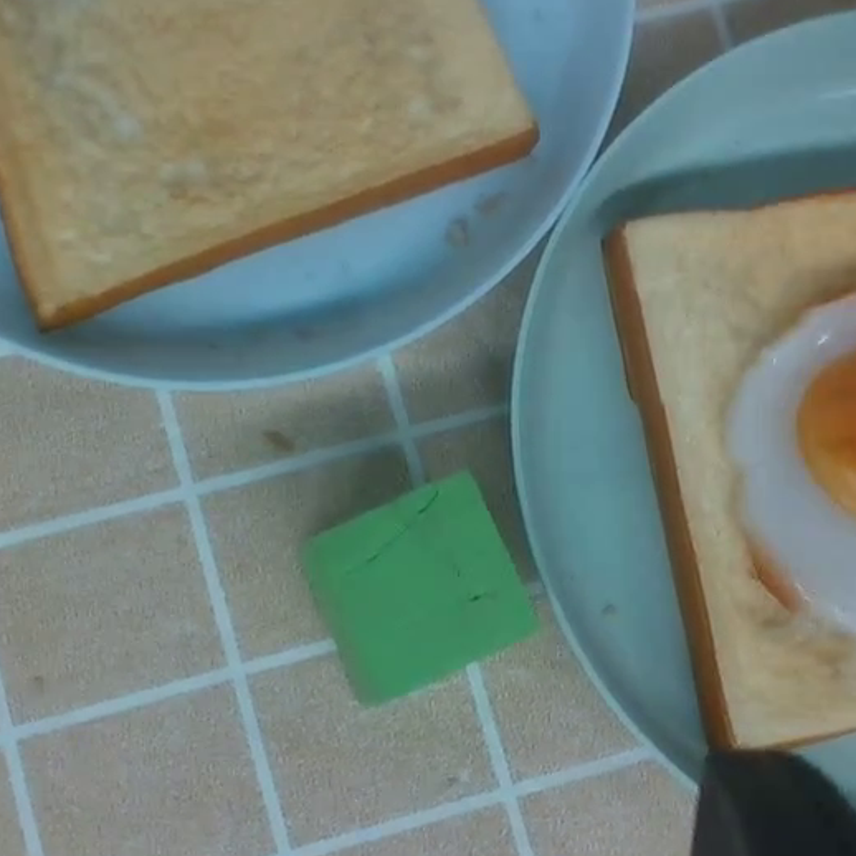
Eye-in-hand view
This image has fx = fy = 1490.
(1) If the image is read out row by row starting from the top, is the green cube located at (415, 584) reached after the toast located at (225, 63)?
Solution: Yes.
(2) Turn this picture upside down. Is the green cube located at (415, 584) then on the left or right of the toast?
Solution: Left.
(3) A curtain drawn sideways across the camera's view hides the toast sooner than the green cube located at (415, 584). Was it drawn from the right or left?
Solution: Left.
